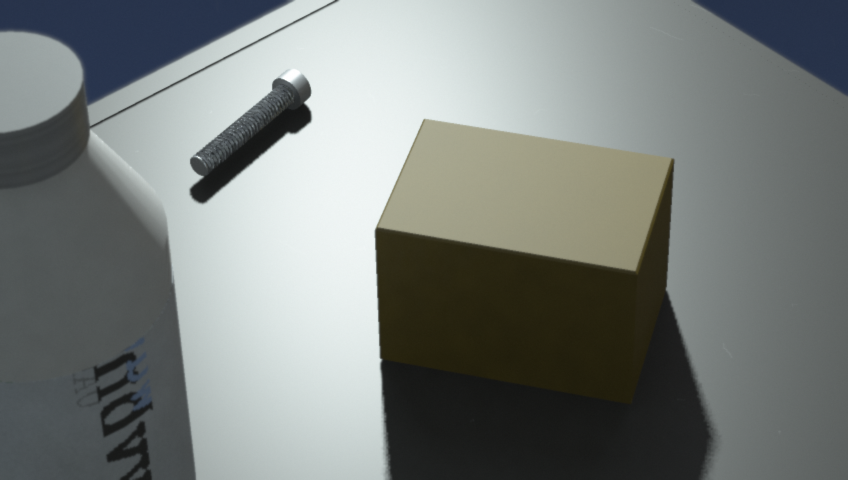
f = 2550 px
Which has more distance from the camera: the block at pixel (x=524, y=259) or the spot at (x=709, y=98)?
the spot at (x=709, y=98)

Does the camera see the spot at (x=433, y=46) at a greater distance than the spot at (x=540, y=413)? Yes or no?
yes

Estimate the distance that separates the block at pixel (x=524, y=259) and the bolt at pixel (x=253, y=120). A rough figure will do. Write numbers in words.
eleven centimetres

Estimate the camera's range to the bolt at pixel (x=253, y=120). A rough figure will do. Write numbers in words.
sixty-four centimetres

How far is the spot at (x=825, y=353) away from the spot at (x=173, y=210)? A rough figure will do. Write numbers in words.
sixteen centimetres

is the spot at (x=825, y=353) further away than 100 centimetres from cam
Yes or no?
no

